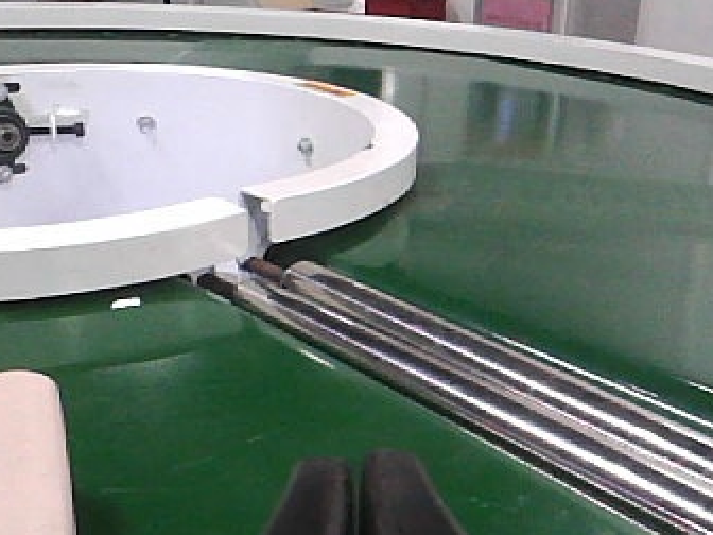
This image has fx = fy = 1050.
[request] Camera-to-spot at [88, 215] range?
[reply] 116.8cm
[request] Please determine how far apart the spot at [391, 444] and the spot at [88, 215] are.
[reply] 75.8cm
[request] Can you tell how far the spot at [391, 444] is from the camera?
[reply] 49.2cm
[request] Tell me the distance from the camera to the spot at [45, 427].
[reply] 38.5cm
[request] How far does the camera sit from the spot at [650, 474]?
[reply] 47.6cm
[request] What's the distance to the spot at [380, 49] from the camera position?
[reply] 158.8cm
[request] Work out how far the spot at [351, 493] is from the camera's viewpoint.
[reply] 10.8cm
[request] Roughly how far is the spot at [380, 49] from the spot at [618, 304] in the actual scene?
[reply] 99.4cm
